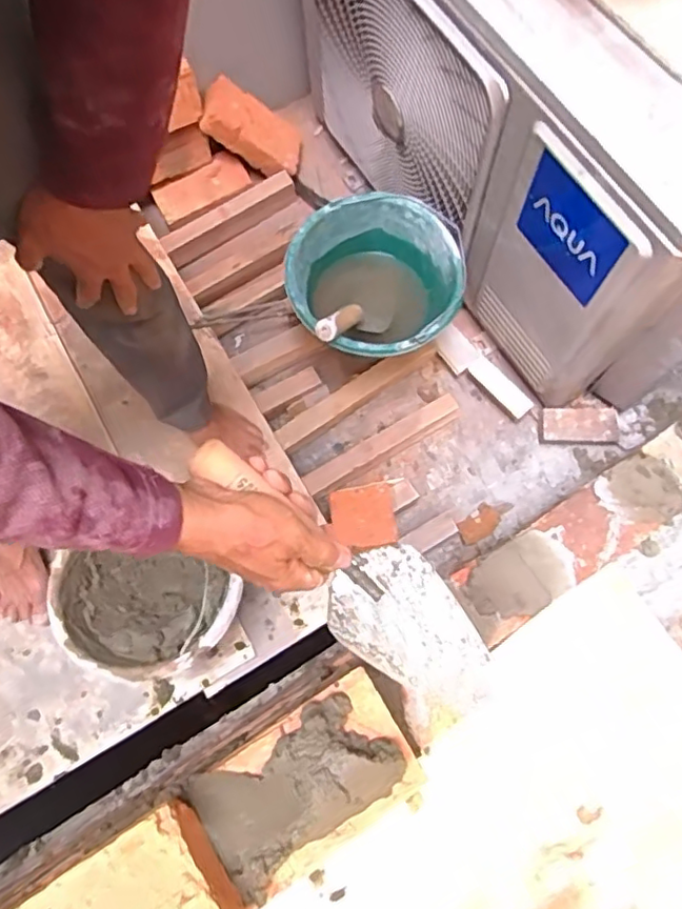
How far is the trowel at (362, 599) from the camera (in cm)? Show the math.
Endpoints: (207, 441), (452, 724)
True size ≈ 28.7 cm
Apparent size = √((452 − 207)² + (724 − 441)²) = 374 px
Focal length ≈ 620 px
Distance from the camera = focal length × true size / apparent size = 620 × 28.7 / 374 = 47.6 cm
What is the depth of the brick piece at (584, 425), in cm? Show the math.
Endpoints: (539, 425), (618, 425)
True size ≈ 13.8 cm
Apparent size = 618 − 539 = 79 px
Distance from the camera = focal length × true size / apparent size = 620 × 13.8 / 79 = 108.3 cm
